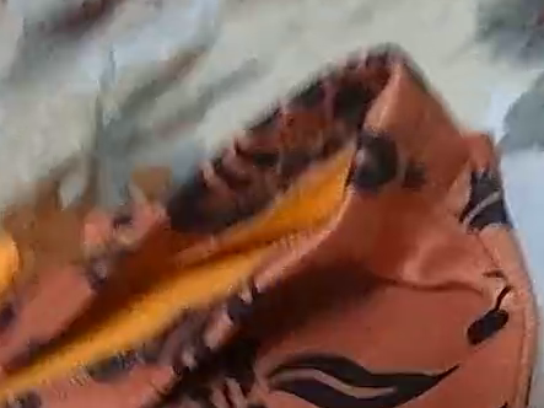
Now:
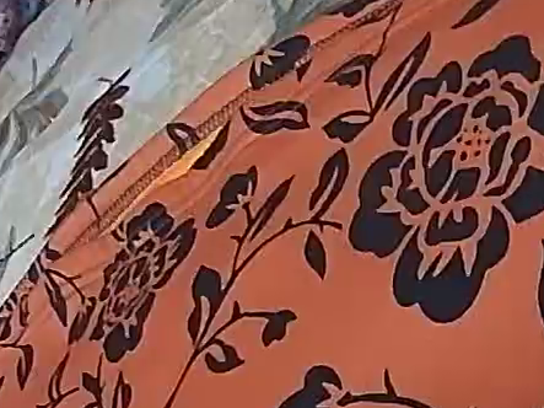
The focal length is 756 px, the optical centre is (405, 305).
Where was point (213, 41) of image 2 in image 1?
[39, 131]
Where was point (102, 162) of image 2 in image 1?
out of view
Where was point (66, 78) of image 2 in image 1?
out of view
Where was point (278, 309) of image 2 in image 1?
out of view
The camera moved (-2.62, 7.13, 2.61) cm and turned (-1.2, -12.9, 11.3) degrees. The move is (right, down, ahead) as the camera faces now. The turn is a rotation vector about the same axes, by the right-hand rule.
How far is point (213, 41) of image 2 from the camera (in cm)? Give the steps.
Match in image 1: (39, 131)
Lens distortion: too large to triangulate
Depth ≈ 39.3 cm
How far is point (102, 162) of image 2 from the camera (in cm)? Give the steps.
Match in image 1: out of view, so can't triangulate
Depth ≈ 44.3 cm
